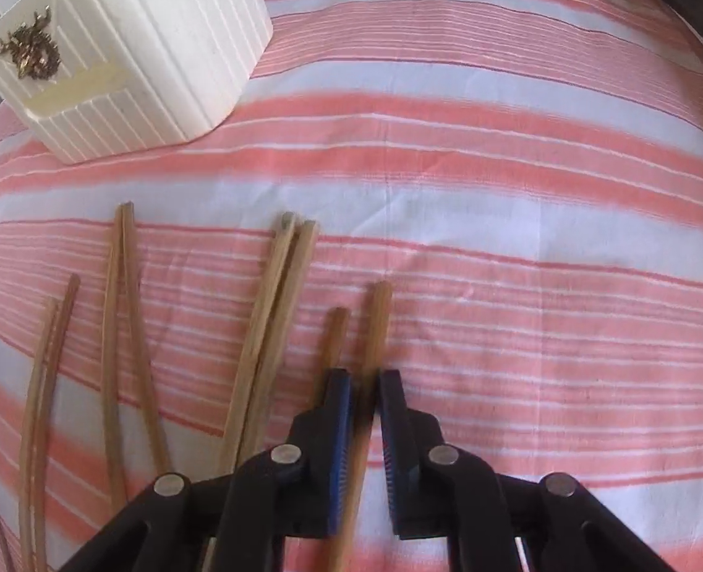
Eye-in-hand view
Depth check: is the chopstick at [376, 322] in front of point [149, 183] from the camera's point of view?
yes

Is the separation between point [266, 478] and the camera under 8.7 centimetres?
yes

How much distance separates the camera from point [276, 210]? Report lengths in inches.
6.2 inches

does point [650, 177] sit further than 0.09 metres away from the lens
yes

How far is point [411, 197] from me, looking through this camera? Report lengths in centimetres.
14.8 centimetres

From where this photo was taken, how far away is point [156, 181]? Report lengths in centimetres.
17.7 centimetres

